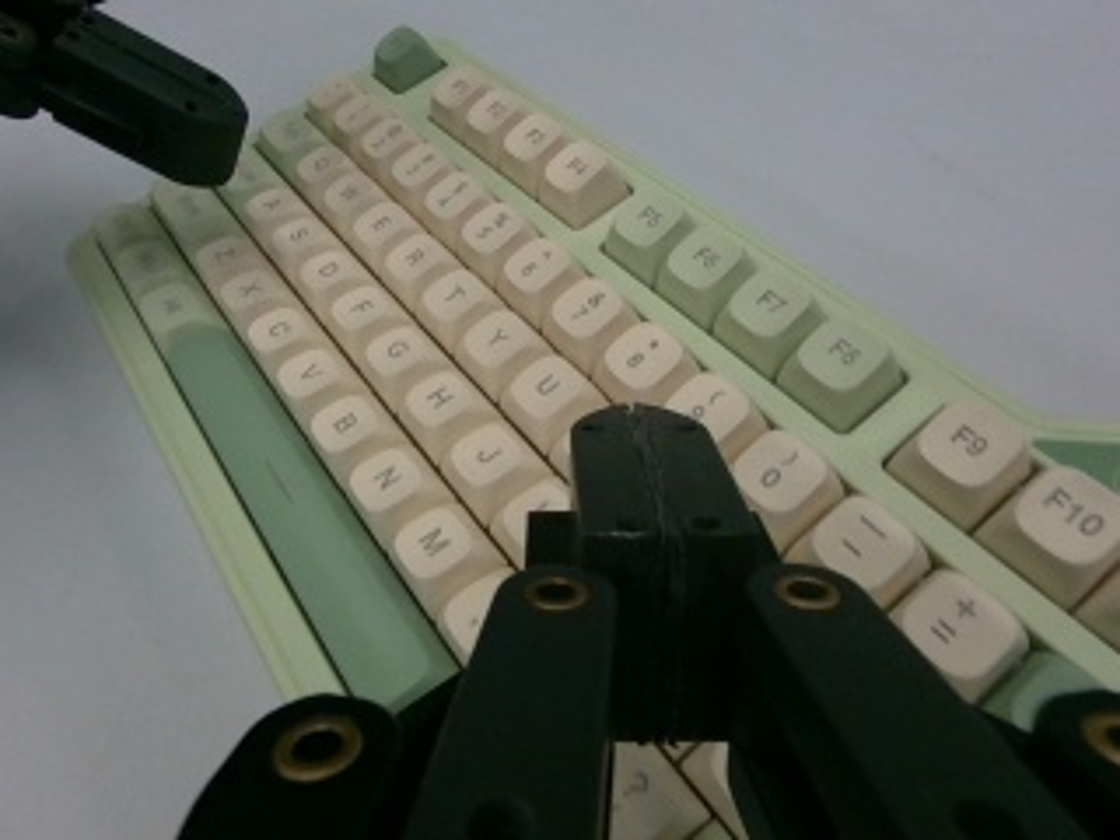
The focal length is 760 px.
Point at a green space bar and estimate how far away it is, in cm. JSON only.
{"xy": [379, 638], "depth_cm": 13.6}
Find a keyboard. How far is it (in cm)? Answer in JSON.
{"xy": [439, 281], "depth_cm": 18.4}
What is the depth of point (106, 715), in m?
0.163
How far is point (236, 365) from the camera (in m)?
0.181
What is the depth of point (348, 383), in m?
0.173
